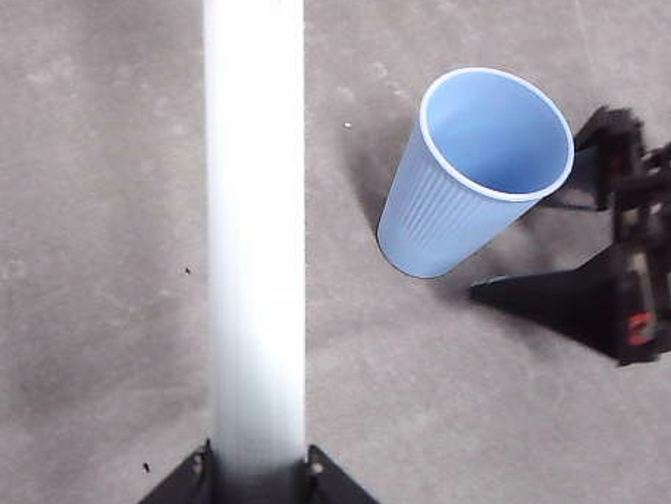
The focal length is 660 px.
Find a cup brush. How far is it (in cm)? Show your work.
Position in the image: (254, 231)
Opposite edges: (209, 310), (304, 309)
Span in the image = √((304 − 209)² + (310 − 309)²) = 95 px
True span ≈ 1.7 cm
Depth = focal length × true span ÷ span in the image = 660 × 1.7 ÷ 95 = 11.8 cm
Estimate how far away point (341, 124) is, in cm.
47.6
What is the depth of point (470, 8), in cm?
54.8
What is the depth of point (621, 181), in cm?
36.5
